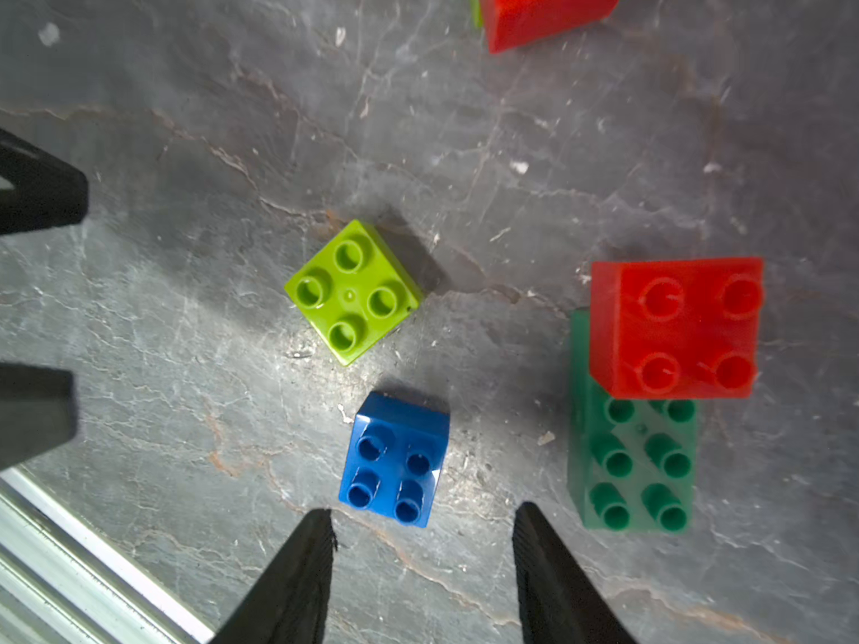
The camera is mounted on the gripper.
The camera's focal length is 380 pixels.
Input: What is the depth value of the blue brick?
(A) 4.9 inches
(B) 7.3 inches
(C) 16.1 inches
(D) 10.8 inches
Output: A
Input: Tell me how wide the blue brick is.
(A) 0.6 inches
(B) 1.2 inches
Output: B
